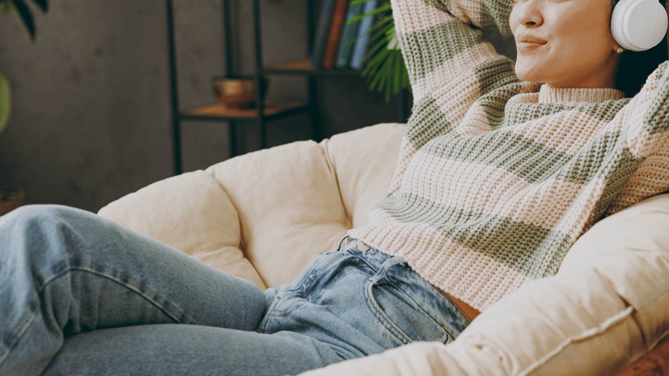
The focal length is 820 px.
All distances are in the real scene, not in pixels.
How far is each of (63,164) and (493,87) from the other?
7.55 feet

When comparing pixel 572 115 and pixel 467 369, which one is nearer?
pixel 467 369

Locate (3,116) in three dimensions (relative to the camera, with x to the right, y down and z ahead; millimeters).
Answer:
(-1118, -244, 2840)

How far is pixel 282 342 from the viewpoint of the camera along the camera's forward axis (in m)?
1.05

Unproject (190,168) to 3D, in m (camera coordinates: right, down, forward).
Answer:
(-0.54, -0.07, 3.13)

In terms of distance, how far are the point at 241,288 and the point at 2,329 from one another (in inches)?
14.6

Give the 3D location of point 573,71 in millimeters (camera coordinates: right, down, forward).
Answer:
(367, -179, 1236)

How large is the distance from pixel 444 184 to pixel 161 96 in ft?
6.63

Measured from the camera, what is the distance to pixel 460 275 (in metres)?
1.16

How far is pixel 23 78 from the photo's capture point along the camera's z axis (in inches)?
128

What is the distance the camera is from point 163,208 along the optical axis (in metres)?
1.56

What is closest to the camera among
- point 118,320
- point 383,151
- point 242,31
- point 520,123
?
point 118,320

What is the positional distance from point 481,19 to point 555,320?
29.9 inches

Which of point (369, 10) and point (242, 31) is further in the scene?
point (242, 31)

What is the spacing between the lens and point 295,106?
2.74m

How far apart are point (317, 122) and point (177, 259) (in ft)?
5.70

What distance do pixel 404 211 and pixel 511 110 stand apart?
236 millimetres

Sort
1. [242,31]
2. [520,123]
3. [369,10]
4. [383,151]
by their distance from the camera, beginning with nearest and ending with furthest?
[520,123]
[383,151]
[369,10]
[242,31]

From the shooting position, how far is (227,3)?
283 centimetres

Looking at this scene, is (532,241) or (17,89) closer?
(532,241)

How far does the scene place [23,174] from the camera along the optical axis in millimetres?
3371

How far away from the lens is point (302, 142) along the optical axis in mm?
1742

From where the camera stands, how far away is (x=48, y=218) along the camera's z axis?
0.98 meters
